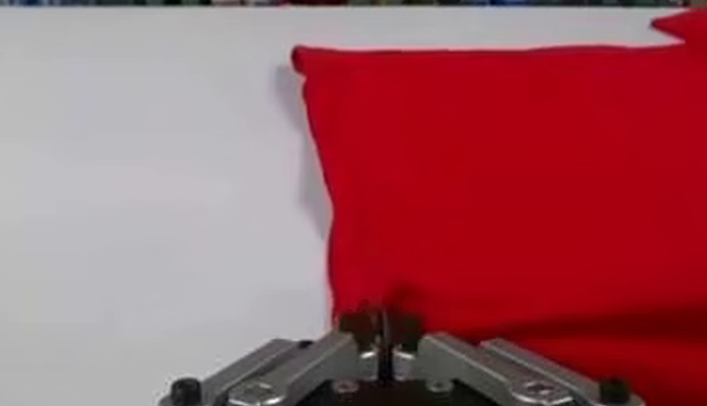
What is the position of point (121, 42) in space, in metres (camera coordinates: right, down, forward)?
(-0.183, -0.126, 0.498)

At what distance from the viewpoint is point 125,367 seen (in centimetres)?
26.1

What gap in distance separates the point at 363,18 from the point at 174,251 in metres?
0.317

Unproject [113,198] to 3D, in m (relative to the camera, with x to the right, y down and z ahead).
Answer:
(-0.130, -0.003, 0.347)

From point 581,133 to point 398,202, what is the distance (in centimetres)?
14.3

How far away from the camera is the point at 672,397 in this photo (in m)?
0.245

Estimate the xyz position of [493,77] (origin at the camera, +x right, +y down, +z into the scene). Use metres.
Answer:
(0.100, -0.090, 0.463)

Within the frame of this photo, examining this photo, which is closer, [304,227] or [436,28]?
[304,227]

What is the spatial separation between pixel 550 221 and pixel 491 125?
97 millimetres

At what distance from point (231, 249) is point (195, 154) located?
8.9cm

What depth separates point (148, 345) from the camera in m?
0.269

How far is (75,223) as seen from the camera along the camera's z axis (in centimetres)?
32.8

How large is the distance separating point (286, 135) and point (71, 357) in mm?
190

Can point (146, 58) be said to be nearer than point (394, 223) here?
No

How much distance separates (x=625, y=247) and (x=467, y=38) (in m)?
0.270

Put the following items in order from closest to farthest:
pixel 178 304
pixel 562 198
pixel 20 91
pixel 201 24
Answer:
pixel 178 304, pixel 562 198, pixel 20 91, pixel 201 24

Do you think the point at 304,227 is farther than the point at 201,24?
No

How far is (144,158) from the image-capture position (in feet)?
1.238

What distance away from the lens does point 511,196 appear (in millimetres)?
357

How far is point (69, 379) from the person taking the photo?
0.834 ft

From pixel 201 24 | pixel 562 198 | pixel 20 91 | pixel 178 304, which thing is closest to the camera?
pixel 178 304

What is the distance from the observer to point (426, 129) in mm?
408

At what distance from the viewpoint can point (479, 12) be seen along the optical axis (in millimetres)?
580
